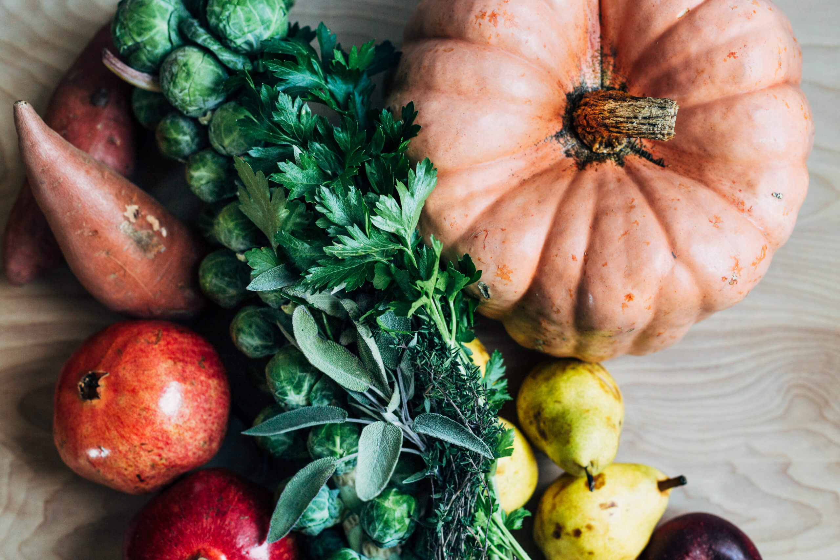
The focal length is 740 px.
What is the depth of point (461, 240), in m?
0.377
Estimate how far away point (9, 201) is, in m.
0.455
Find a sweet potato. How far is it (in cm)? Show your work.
Pixel: (110, 227)
Edge pixels: (14, 104), (189, 316)
Apparent span = sqrt((189 - 14)^2 + (316 - 104)^2) = 275 px
True span ≈ 14.9 cm
Depth = focal length * true span / apparent span = 740 * 14.9 / 275 = 40.1 cm
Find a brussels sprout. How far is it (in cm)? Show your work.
Pixel: (192, 80)
Edge pixels: (173, 50), (212, 108)
Apparent span = sqrt((212 - 173)^2 + (108 - 50)^2) = 70 px
True span ≈ 3.6 cm
Depth = focal length * true span / apparent span = 740 * 3.6 / 70 = 38.1 cm
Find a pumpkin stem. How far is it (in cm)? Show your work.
Pixel: (622, 119)
Edge pixels: (575, 122), (676, 117)
Apparent span = sqrt((676 - 575)^2 + (122 - 117)^2) = 101 px
True span ≈ 5.0 cm
Depth = focal length * true span / apparent span = 740 * 5.0 / 101 = 36.6 cm
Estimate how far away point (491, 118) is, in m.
0.367
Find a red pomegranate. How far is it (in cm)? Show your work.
Pixel: (140, 404)
Edge pixels: (60, 453), (218, 358)
Apparent span = sqrt((218 - 60)^2 + (453 - 358)^2) = 184 px
True span ≈ 9.8 cm
Depth = focal length * true span / apparent span = 740 * 9.8 / 184 = 39.4 cm
